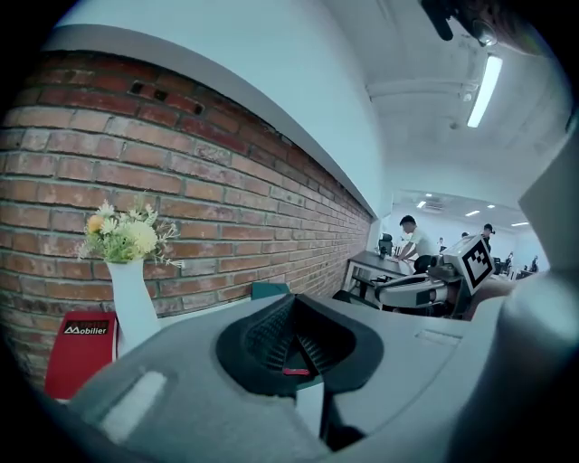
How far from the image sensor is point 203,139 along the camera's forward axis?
1.025 ft

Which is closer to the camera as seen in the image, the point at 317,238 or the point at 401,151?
the point at 317,238

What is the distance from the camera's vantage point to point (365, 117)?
3.319 feet

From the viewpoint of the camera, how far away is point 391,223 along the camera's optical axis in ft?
10.378

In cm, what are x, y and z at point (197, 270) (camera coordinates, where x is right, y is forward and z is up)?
(-29.3, 36.5, -13.2)

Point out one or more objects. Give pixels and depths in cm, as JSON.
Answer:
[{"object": "teal lid", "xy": [270, 290], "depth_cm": 50.4}]

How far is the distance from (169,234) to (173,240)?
0.073 meters

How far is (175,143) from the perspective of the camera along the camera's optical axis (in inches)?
10.19

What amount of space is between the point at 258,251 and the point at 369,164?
1.385 metres

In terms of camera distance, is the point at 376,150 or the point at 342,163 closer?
the point at 342,163

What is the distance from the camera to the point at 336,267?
4.317ft

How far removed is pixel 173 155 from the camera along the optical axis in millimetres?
264

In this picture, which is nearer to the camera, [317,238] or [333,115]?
[333,115]

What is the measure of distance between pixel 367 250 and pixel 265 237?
2.693 m

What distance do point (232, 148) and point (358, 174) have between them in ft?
3.036

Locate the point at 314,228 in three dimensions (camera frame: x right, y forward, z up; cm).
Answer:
(14.2, 85.6, 0.1)

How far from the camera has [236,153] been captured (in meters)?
0.401

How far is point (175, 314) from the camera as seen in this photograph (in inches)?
12.24
